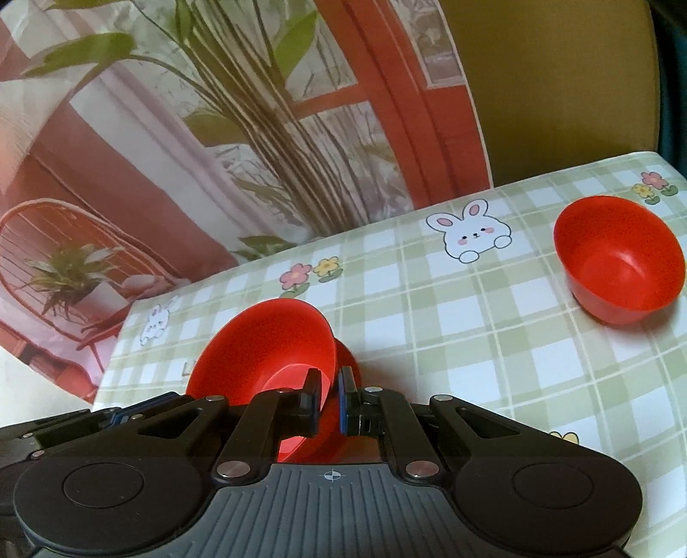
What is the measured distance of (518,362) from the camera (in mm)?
197

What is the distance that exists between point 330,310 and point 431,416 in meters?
0.229

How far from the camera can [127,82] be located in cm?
22.9

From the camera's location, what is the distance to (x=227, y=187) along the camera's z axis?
0.368 m

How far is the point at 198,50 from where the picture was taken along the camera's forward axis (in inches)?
8.77

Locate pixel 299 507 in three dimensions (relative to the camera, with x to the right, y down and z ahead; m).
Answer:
(-0.006, 0.035, 0.046)

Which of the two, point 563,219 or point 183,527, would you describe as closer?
point 183,527

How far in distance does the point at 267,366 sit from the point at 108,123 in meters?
0.332

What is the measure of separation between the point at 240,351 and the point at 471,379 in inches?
6.40

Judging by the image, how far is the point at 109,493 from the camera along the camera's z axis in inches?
1.57

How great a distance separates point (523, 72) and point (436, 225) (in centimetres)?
21.3

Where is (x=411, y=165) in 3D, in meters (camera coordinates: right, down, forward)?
(0.092, -0.156, 0.341)

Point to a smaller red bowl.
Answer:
(618,264)

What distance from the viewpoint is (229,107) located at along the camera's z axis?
0.281 meters

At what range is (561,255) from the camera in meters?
0.189

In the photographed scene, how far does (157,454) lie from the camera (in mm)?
55

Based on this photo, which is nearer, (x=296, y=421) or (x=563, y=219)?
(x=296, y=421)
